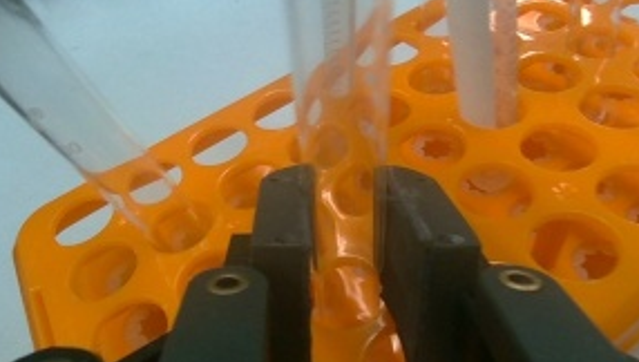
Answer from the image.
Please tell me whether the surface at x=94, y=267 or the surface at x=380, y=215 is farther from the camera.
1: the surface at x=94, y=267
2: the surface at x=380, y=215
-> 1
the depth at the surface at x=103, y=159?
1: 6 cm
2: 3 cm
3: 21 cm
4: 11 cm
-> 4
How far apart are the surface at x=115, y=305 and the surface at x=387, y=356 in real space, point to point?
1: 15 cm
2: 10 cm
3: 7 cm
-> 3
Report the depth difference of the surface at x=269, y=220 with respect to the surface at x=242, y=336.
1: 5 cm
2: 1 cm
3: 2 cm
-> 3
